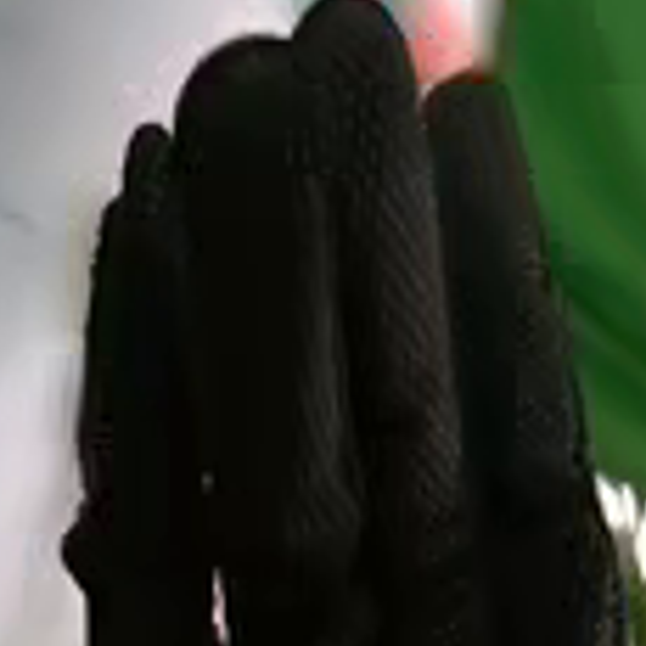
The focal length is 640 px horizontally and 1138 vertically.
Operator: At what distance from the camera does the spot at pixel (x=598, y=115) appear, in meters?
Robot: About 1.343m.
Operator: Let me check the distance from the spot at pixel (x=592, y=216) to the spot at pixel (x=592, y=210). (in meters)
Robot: ~0.007m
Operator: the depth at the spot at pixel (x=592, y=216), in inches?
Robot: The camera is 54.3in from the spot at pixel (x=592, y=216).
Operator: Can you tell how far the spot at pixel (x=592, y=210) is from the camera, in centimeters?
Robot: It's roughly 137.9cm from the lens.
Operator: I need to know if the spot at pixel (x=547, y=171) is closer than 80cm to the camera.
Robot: No.
